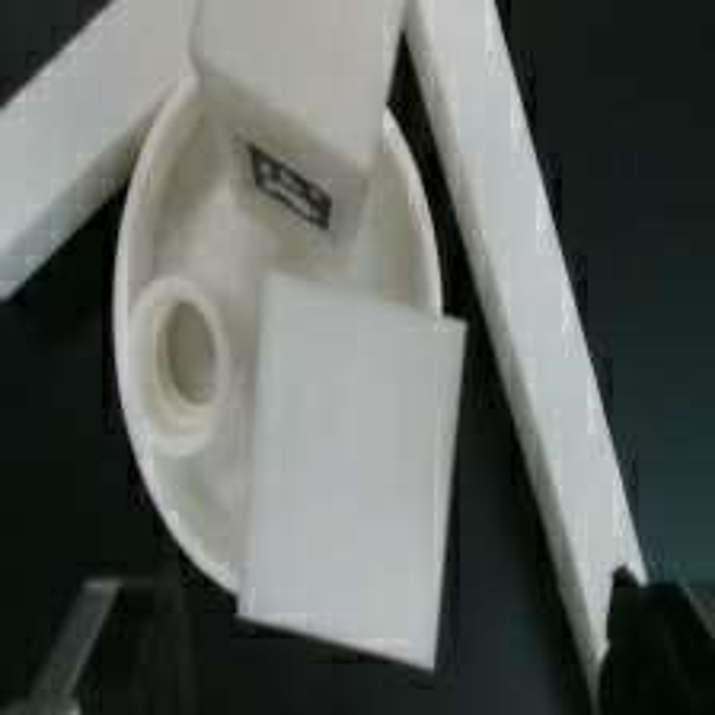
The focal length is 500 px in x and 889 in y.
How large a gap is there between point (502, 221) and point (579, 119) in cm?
5.1

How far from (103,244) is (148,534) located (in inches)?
2.45

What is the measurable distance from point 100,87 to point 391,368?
0.111 m

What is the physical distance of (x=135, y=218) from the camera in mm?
156

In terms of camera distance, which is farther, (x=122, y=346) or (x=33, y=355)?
(x=33, y=355)

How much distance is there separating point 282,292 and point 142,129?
9.1 centimetres

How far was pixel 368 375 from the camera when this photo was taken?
89 millimetres

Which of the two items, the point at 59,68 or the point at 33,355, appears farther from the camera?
the point at 33,355

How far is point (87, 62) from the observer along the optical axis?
0.148 metres

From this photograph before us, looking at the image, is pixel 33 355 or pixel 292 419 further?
pixel 33 355

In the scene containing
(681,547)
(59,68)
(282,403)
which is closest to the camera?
(282,403)

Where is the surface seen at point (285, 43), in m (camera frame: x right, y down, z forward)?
(-0.014, -0.031, 0.092)

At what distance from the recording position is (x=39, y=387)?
0.184m

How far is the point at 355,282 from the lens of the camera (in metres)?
0.178

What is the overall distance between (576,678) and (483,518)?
0.175 ft

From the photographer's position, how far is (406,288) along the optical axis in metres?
0.177

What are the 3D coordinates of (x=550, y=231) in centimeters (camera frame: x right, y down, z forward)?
(5.9, -2.1, 15.9)

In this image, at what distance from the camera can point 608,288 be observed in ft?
0.623

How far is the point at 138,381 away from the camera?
16.0cm

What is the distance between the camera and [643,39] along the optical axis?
184mm

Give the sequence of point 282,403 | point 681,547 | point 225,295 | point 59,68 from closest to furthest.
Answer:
point 282,403 → point 59,68 → point 225,295 → point 681,547

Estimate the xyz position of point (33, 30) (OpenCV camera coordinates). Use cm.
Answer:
(-11.5, -6.3, 17.5)

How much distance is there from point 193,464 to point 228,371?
0.101 ft
